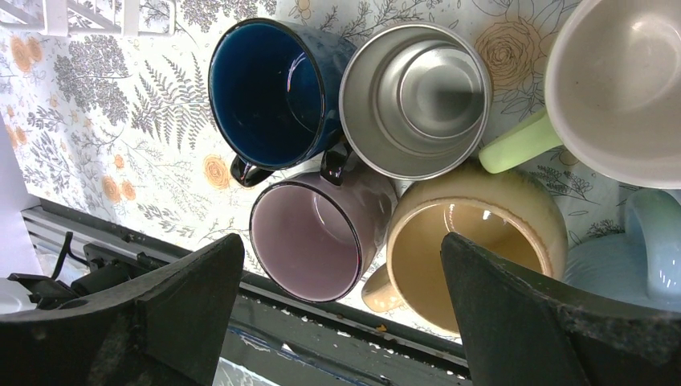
If the image is covered over from the bottom upward, is the pale green handle hidden before the light blue mug at column 622, row 265? No
If pixels are streamed from the bottom row upward, does the mauve mug at column 320, row 220 arrive after the pale green handle? No
After trading the spots of the light blue mug at column 622, row 265 and the navy mug at column 279, row 60, which way would the light blue mug at column 622, row 265 have moved in the picture, left or right? Left
To crop this photo so the pale green handle is cut out but the navy mug at column 279, row 60 stays in, which side should be trimmed: right or left? Right
If a conveyor moved the pale green handle sideways until it reached the gripper, would it carry the pale green handle right or left in the camera image? Left
With image rows numbered from the top starting at zero, is the row number of the mauve mug at column 320, row 220 smaller than that of the navy mug at column 279, row 60? No
